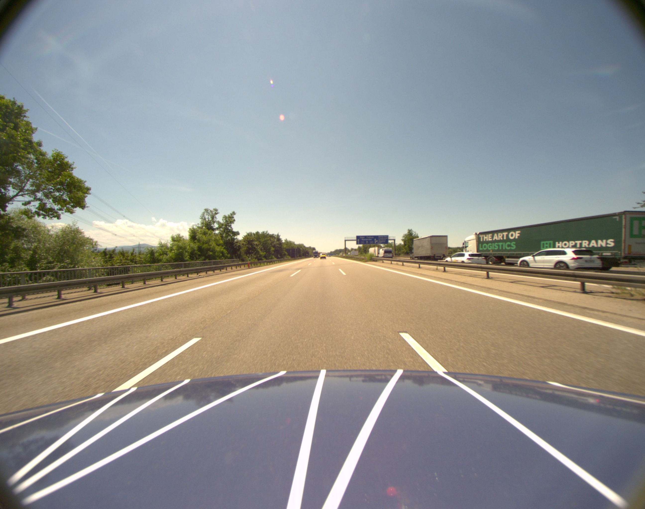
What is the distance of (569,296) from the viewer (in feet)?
23.0

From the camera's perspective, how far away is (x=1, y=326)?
235 inches

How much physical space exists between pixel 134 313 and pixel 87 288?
4.44 metres

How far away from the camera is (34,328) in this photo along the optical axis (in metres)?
5.70

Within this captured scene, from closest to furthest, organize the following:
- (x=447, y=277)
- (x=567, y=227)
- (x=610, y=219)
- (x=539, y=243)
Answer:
(x=447, y=277), (x=610, y=219), (x=567, y=227), (x=539, y=243)

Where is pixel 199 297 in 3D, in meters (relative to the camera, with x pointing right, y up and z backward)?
(-5.05, -1.65, -9.20)

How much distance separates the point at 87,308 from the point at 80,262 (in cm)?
1507

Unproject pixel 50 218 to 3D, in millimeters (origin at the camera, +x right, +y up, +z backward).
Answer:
(-19841, 2819, -16434)

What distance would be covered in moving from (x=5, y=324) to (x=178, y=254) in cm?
1885

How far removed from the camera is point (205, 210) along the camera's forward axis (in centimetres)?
3521

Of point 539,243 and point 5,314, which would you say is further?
point 539,243

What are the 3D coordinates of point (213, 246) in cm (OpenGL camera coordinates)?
(-1372, 131, -2820)

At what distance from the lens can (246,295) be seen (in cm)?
930

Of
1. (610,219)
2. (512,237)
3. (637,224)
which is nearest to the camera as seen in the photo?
(637,224)

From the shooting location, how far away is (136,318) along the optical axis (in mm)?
6348

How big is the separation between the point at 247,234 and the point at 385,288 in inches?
2307

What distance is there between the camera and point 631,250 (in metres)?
12.3

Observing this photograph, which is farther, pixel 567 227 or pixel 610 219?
pixel 567 227

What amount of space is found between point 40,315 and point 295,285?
28.7ft

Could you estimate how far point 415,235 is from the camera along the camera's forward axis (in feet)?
258

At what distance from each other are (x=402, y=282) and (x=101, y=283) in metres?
13.9

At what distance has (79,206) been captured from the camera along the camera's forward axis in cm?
1578

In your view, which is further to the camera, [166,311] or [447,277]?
[447,277]
